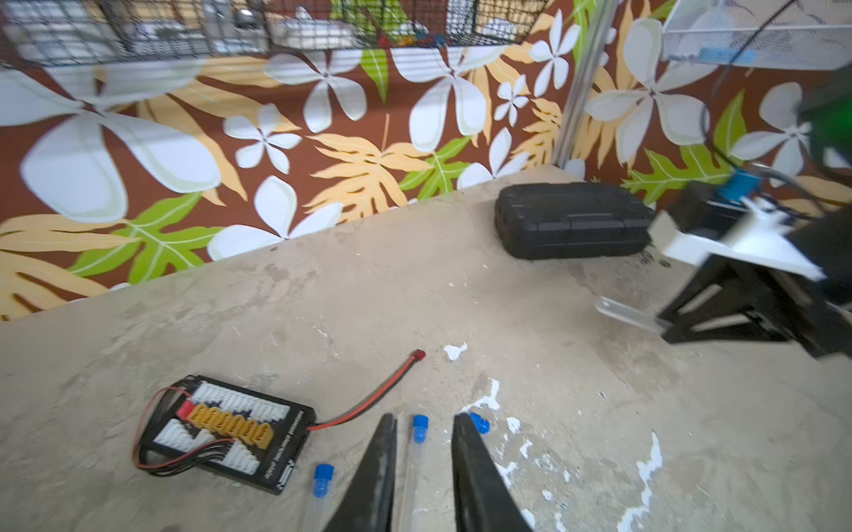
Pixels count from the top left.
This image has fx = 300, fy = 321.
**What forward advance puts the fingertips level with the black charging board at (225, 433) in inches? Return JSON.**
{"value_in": 4.6}

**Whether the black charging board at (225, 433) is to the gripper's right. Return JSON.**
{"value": false}

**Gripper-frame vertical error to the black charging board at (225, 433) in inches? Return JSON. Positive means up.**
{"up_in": -6.6}

